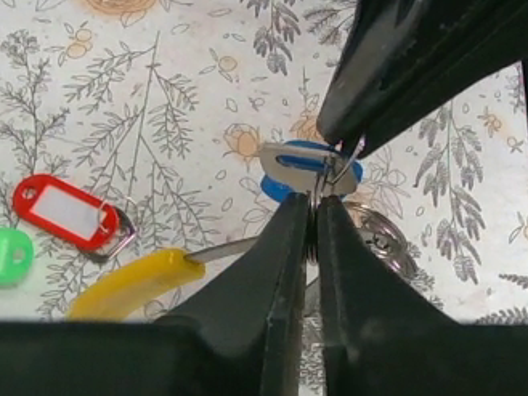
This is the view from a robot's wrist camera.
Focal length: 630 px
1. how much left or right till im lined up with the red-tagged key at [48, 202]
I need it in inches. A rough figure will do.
5 inches to the left
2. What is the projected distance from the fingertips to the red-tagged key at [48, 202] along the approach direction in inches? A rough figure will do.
3 inches
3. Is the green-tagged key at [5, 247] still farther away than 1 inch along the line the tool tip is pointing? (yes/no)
Yes
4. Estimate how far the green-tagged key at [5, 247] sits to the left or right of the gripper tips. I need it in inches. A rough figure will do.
5 inches to the left
